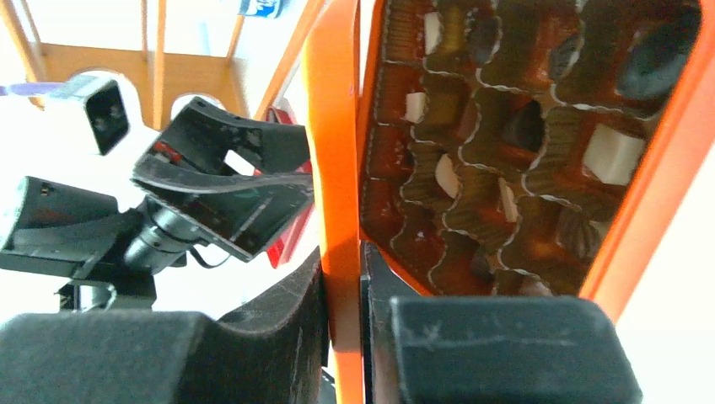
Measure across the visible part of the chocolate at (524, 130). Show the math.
Actual size ≈ 2.7 cm
Endpoints: (519, 148), (534, 101)
Size in the image = √((534 − 519)² + (148 − 101)²) = 49 px
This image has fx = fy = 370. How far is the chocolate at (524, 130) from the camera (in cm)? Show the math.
Depth = focal length × actual size ÷ size in the image = 370 × 2.7 ÷ 49 = 20.4 cm
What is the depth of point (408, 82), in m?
0.264
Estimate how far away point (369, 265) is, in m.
0.108
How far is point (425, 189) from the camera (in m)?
0.271
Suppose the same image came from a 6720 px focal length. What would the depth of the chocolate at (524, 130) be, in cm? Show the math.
Depth = focal length × actual size ÷ size in the image = 6720 × 2.7 ÷ 49 = 370.3 cm
